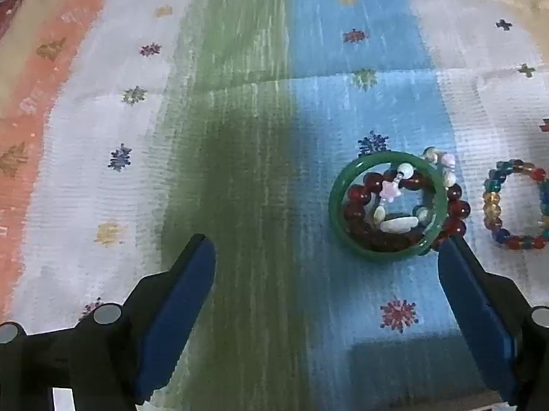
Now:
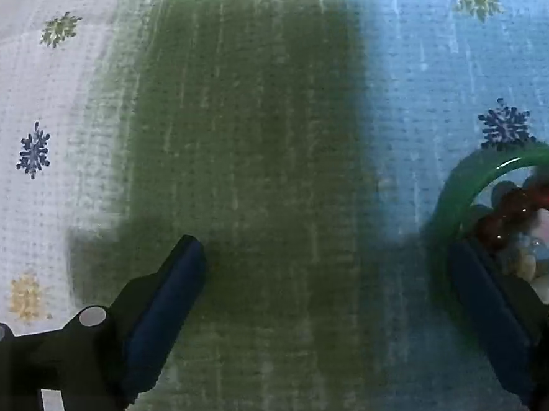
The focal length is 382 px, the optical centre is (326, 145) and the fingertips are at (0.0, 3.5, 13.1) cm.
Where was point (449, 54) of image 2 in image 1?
[344, 110]
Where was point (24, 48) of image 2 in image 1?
[111, 104]
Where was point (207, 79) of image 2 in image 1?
[218, 124]
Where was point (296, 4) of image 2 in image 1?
[264, 87]
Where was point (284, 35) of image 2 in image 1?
[257, 103]
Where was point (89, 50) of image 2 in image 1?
[153, 108]
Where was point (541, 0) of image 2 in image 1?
[406, 74]
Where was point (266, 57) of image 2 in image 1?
[248, 114]
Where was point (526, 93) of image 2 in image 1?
[387, 127]
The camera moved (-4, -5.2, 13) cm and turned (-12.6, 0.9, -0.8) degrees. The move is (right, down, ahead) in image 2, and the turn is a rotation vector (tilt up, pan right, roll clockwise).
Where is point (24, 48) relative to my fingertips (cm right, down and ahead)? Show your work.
Same point in image 1: (111, 104)
Lens distortion: too large to triangulate
Estimated depth ~ 13.9 cm
Right of the camera ~ -14.7 cm
Down from the camera ~ -4.7 cm
Offset = (right, down, depth) - fingertips = (-14.7, -4.7, 13.9) - (0.0, 3.5, 13.1) = (-14.7, -8.2, 0.8) cm
Between the fingers? no
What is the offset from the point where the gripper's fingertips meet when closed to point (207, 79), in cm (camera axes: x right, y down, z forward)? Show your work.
Same point in image 1: (218, 124)
Lens distortion: small
With the camera's turn undone = (218, 124) rotated by (12.6, -0.9, 0.8) degrees = (208, 35)
Disparity in y = 35 - 79 = -44 px
Pixels from centre = 35 - 145 = -110 px
Depth = (focal length * move down - pixels from centre * move ahead) / disparity = (382 * (-5.2) - (-110) * 13) / (-44) = (-1986.4 - (-1430)) / (-44) = -556.4 / (-44) = 12.6 cm
Right of the camera ~ -4.1 cm
Down from the camera ~ -2.3 cm
Offset = (right, down, depth) - fingertips = (-4.1, -2.3, 12.6) - (0.0, 3.5, 13.1) = (-4.1, -5.8, -0.5) cm
Between the fingers? no
